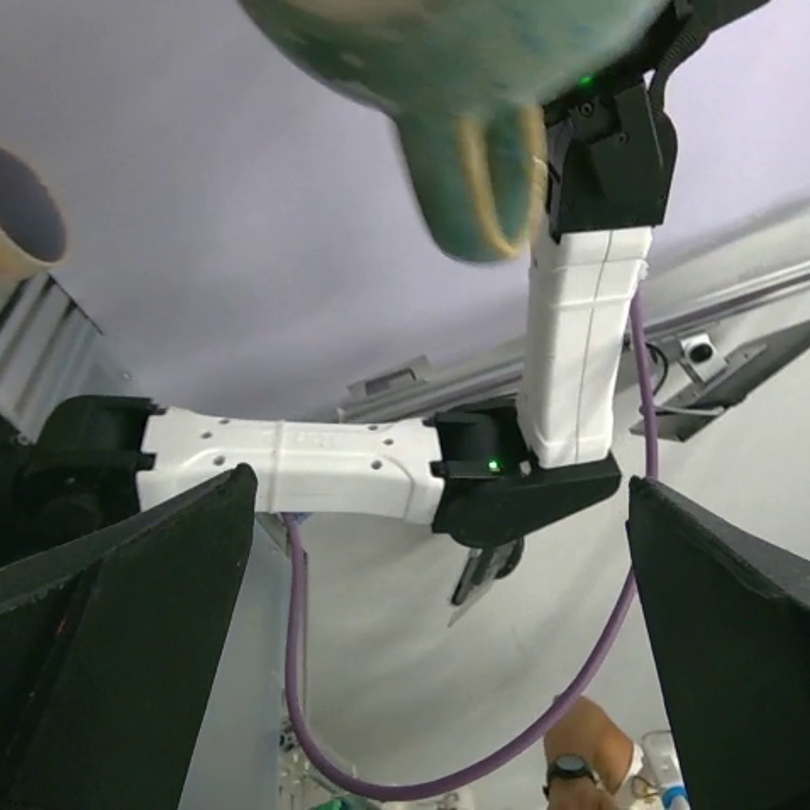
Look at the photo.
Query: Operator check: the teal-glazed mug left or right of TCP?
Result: right
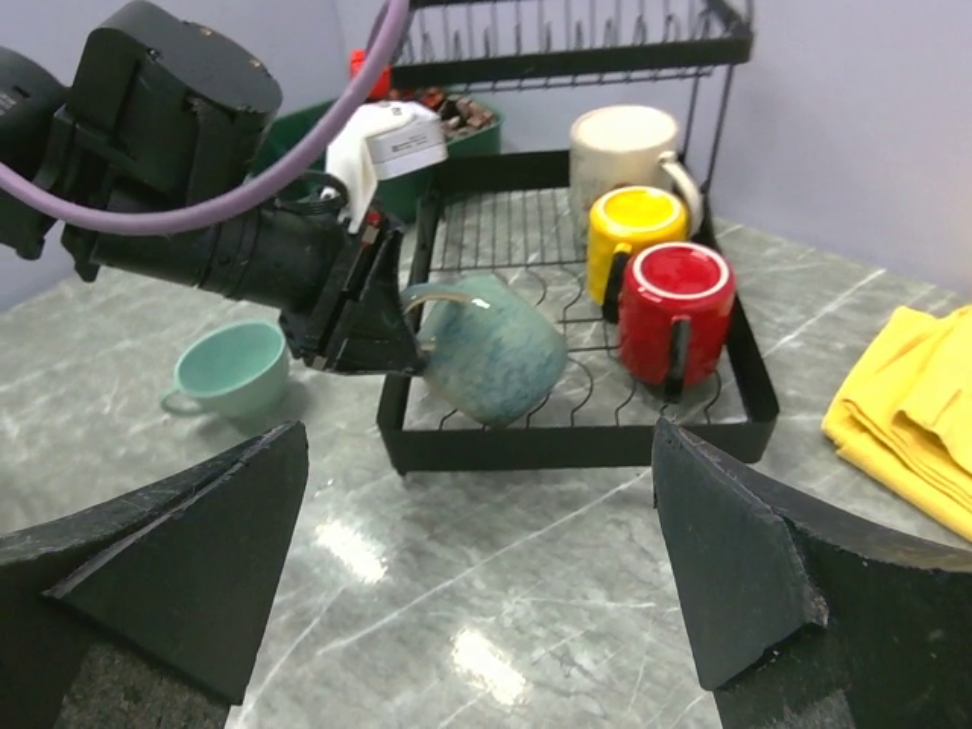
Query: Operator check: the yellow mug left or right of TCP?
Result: right
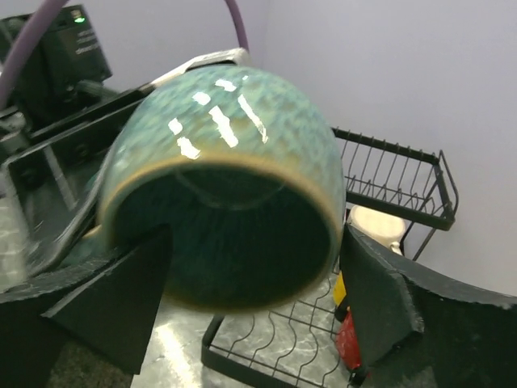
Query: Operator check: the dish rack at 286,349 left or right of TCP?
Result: right
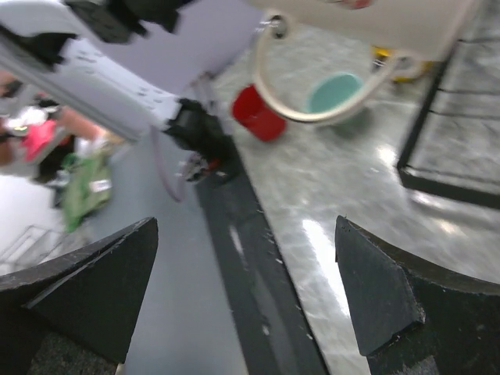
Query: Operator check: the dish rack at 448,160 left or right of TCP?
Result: right
